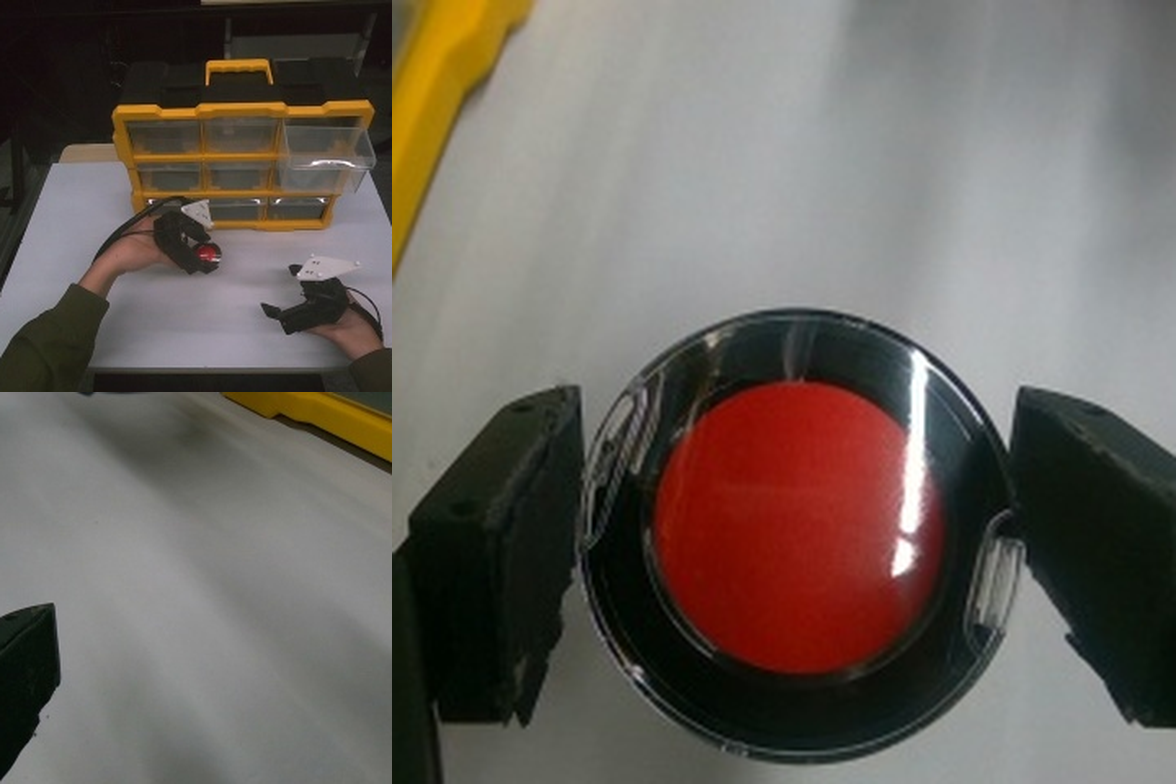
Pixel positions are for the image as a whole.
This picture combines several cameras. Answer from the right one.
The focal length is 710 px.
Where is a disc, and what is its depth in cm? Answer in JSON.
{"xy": [795, 534], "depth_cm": 8.4}
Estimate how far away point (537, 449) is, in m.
0.078
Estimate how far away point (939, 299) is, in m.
0.182
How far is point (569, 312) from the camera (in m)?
0.178
